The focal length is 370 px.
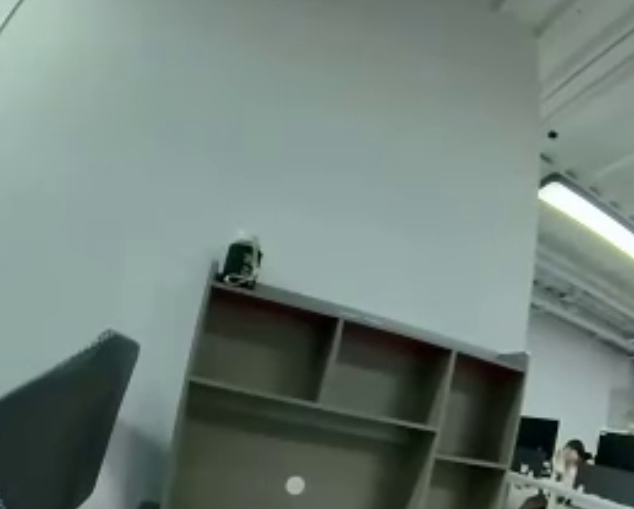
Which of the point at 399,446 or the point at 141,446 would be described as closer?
the point at 141,446

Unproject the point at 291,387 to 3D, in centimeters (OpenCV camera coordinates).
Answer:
(-6.7, 33.0, 89.7)

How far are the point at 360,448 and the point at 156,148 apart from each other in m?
0.997

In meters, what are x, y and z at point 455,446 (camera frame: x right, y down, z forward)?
(0.419, 0.538, 0.944)

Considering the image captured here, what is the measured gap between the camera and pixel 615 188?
2461 mm

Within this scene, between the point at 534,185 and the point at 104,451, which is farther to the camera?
the point at 534,185

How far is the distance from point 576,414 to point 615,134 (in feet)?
13.298

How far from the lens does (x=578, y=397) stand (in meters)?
4.338

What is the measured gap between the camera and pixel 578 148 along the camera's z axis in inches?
90.59

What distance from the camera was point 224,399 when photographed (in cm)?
84.9

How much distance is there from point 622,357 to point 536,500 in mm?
3136

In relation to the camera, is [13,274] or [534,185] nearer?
[13,274]

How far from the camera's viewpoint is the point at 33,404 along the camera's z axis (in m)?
0.413

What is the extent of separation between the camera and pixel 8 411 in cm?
38.7

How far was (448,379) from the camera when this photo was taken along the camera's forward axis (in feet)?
2.849

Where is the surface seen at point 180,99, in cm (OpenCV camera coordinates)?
(-38.8, -47.0, 111.1)

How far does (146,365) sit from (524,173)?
55.53 inches

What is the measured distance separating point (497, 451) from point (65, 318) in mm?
1235

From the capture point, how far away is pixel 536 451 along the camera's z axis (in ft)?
9.779

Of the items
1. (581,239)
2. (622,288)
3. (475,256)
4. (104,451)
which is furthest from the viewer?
(622,288)

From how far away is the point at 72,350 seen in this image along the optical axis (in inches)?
32.16

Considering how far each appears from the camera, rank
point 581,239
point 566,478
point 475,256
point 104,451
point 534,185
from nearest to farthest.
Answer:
point 104,451, point 475,256, point 534,185, point 566,478, point 581,239

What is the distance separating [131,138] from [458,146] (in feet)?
3.304
